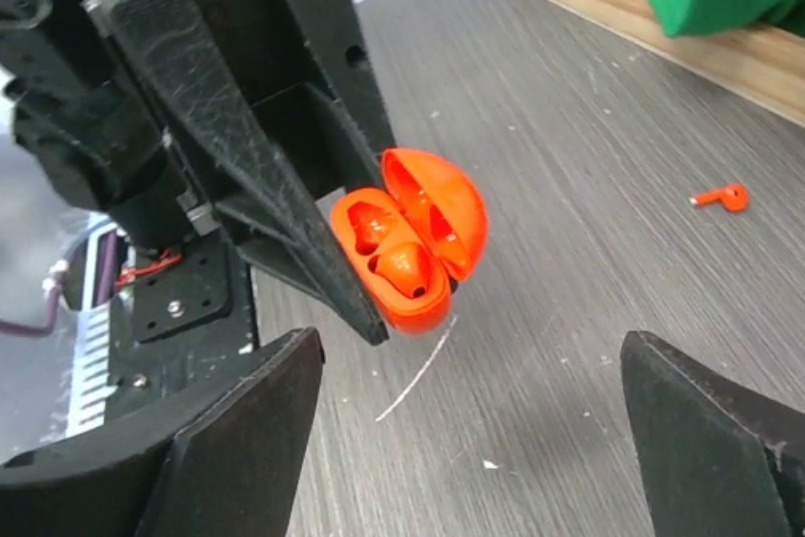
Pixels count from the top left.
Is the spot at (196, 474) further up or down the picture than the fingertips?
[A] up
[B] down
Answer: B
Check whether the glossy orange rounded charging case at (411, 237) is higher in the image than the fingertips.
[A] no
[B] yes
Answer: B
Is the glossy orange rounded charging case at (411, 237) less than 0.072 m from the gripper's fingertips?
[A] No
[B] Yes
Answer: B
